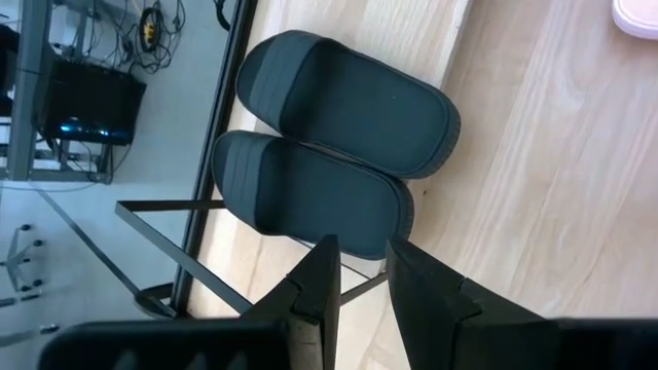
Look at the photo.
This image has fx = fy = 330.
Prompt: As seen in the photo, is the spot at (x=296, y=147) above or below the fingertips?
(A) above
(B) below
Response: (A) above

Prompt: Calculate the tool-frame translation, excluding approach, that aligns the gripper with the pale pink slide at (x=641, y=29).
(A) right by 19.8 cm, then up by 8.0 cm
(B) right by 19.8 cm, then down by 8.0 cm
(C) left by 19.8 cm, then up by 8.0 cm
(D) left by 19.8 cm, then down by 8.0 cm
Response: (A) right by 19.8 cm, then up by 8.0 cm

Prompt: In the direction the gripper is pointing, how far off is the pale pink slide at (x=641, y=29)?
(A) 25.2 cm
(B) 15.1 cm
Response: (B) 15.1 cm

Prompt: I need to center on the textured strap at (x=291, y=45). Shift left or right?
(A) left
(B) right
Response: (A) left

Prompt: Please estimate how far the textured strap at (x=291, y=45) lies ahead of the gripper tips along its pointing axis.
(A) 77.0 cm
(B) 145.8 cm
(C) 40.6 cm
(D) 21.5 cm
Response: (D) 21.5 cm

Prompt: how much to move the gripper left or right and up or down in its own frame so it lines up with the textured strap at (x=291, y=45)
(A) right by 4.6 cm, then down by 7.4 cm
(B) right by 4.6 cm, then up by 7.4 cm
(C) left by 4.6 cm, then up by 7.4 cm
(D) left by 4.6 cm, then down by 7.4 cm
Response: (C) left by 4.6 cm, then up by 7.4 cm

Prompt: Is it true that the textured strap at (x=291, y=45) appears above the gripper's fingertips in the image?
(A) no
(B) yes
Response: (B) yes

